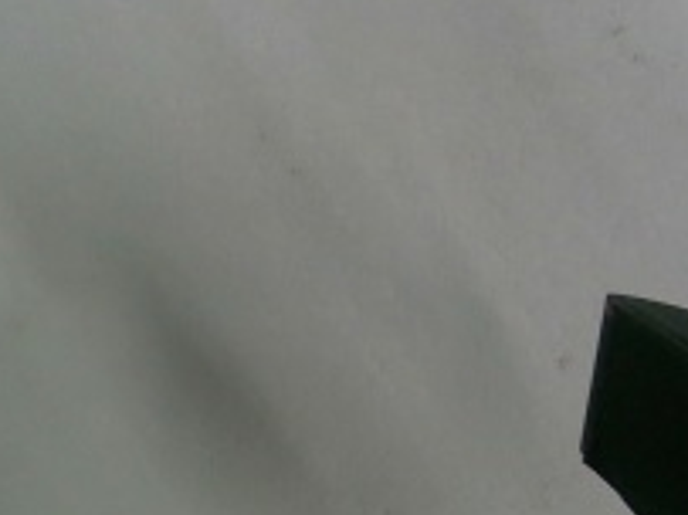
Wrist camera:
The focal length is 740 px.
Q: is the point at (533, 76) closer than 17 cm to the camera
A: Yes
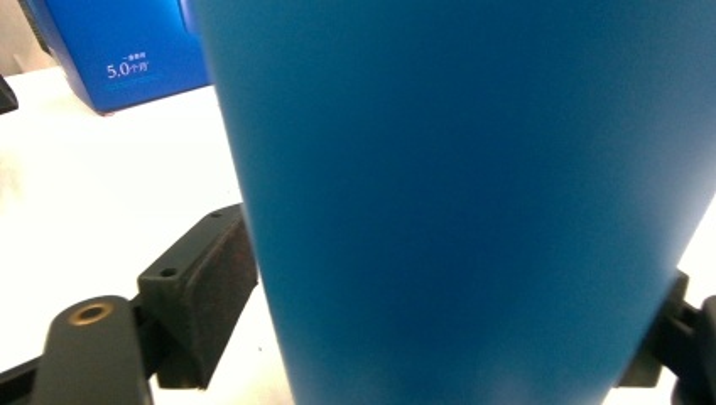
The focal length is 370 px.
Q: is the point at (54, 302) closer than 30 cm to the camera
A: Yes
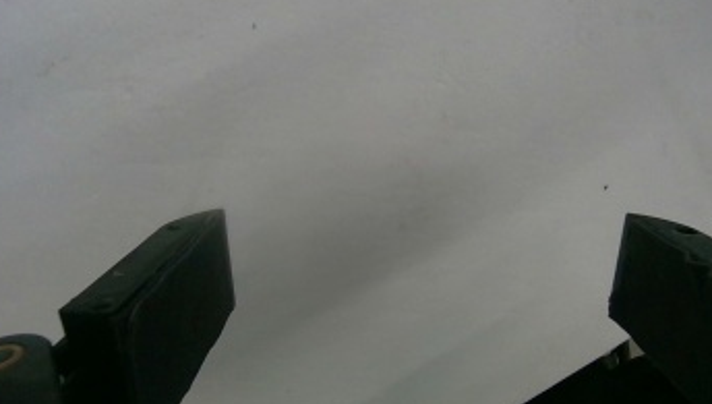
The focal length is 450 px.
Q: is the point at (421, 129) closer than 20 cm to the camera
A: Yes
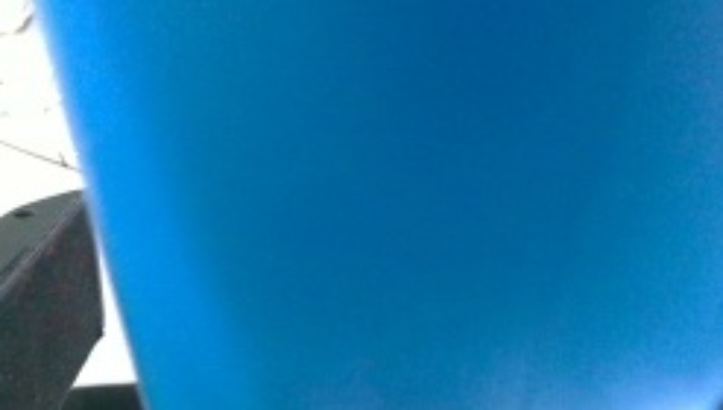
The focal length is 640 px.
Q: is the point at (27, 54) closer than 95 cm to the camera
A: No
